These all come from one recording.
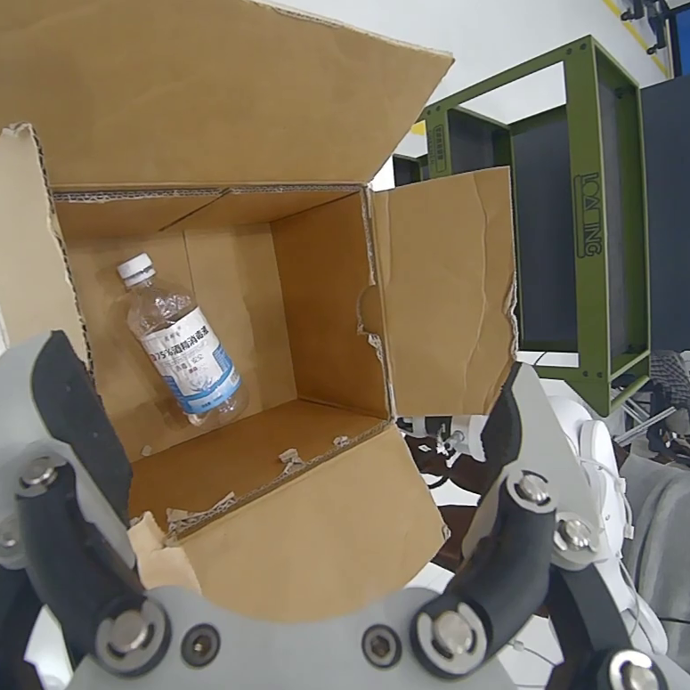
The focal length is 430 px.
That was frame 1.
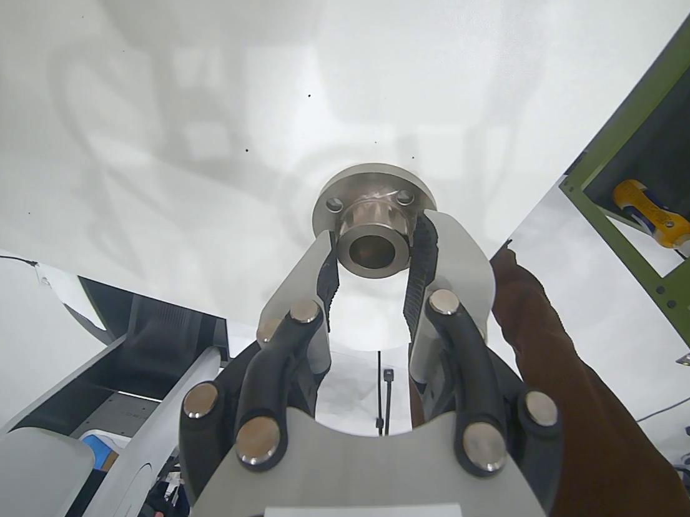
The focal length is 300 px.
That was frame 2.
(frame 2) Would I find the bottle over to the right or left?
right
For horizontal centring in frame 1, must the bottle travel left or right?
right
